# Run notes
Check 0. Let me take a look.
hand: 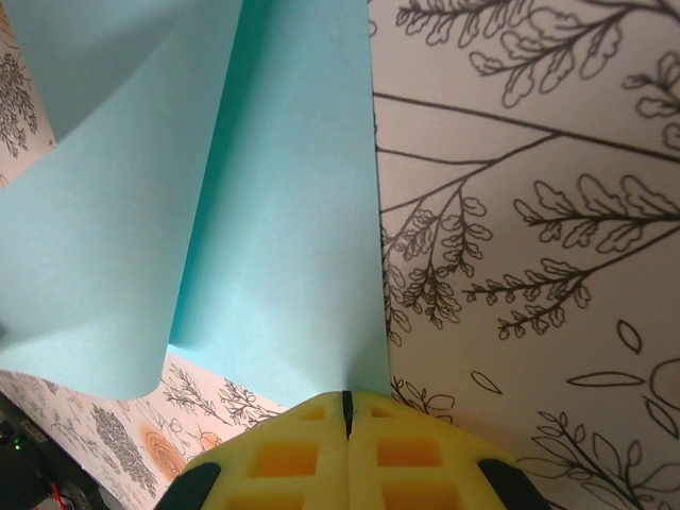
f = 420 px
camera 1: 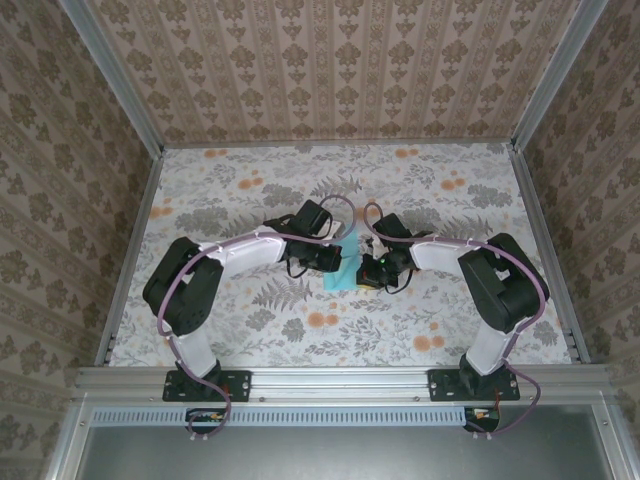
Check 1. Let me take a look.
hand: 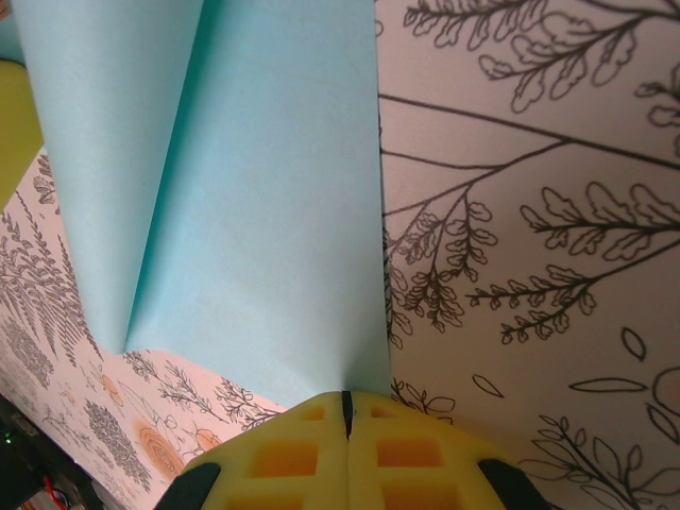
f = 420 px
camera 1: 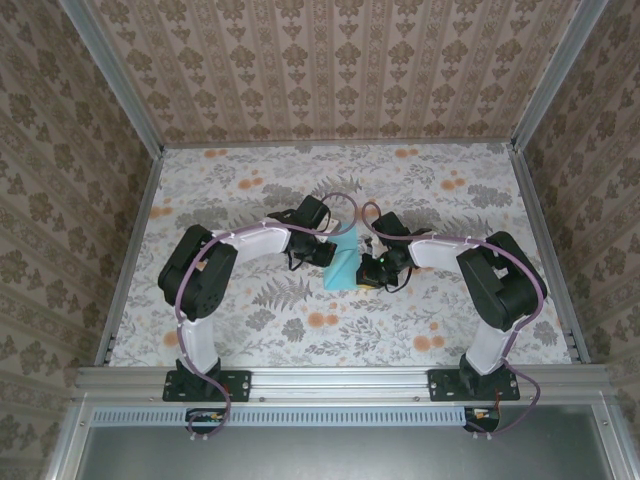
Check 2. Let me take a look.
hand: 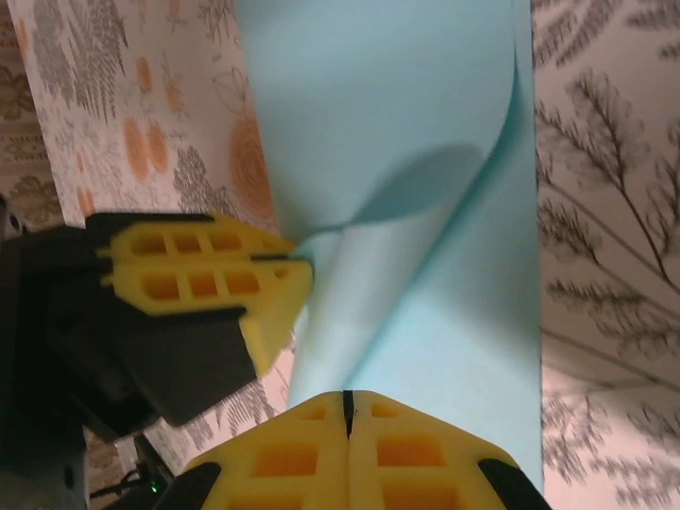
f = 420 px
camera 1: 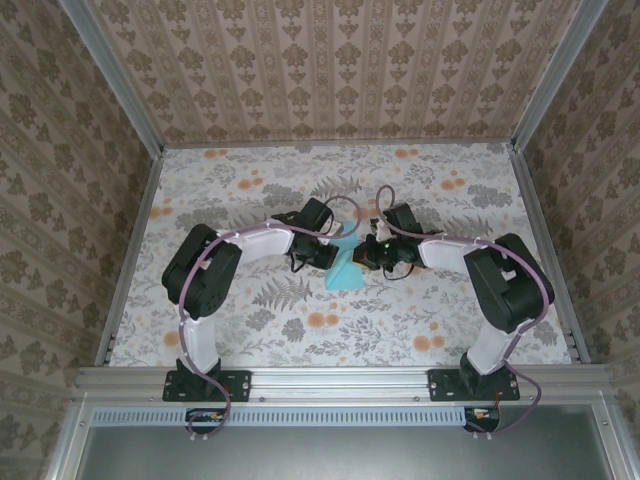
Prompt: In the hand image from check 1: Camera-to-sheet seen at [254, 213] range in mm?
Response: That's 85 millimetres.

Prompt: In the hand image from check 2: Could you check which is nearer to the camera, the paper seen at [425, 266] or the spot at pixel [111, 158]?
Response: Going with the paper seen at [425, 266].

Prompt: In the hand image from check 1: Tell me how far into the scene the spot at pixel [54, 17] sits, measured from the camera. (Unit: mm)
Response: I'd estimate 62 millimetres.

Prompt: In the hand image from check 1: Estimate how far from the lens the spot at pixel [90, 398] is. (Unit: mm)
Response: The camera is 220 millimetres from the spot at pixel [90, 398].

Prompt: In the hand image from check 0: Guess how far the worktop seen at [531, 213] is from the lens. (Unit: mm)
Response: Looks like 56 millimetres.

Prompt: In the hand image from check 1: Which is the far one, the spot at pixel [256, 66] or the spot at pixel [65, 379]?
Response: That's the spot at pixel [65, 379].

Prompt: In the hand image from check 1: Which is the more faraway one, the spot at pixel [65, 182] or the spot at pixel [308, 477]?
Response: The spot at pixel [65, 182], it's more distant.

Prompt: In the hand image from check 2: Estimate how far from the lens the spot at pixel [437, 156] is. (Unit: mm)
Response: It's 103 millimetres away.

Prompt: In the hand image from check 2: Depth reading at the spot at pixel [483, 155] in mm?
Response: It's roughly 94 millimetres from the lens.

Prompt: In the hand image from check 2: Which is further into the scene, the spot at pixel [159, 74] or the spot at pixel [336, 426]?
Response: The spot at pixel [159, 74] is farther.

